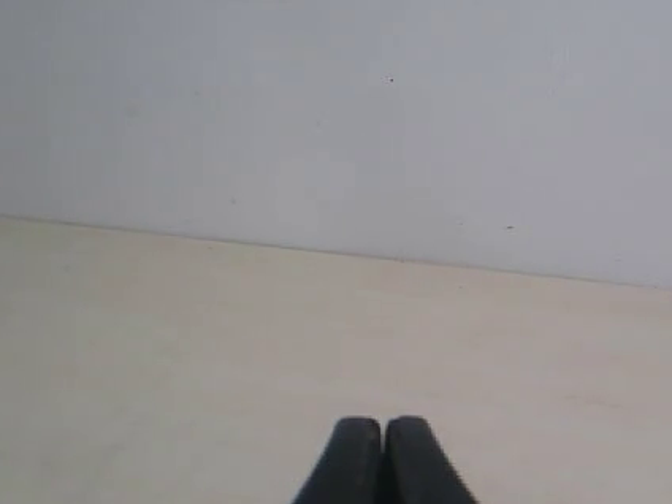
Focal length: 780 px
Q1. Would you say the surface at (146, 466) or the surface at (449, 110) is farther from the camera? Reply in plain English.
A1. The more distant is the surface at (449, 110).

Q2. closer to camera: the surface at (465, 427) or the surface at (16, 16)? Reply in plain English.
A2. The closer one is the surface at (465, 427).

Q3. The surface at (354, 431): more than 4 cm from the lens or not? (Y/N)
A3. Y

